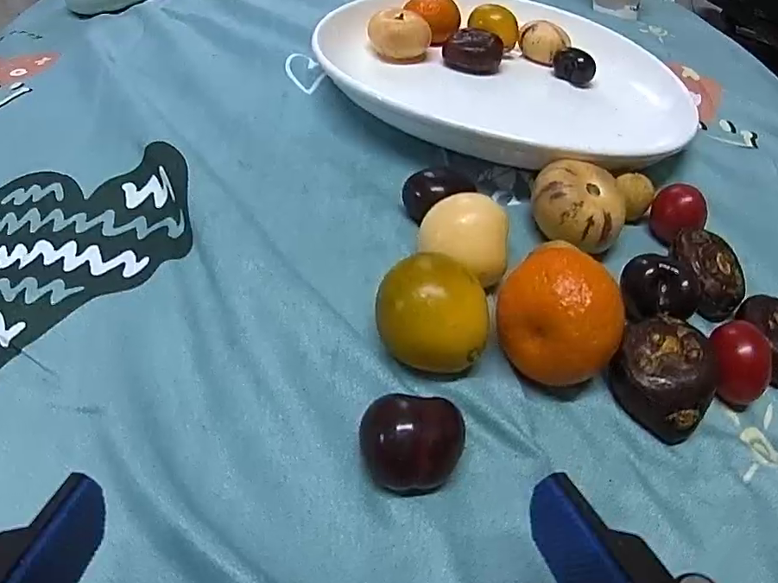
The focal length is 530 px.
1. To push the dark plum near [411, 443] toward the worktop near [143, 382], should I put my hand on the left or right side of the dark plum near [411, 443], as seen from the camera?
right
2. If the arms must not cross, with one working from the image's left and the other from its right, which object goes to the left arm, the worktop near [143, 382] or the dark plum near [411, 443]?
the worktop
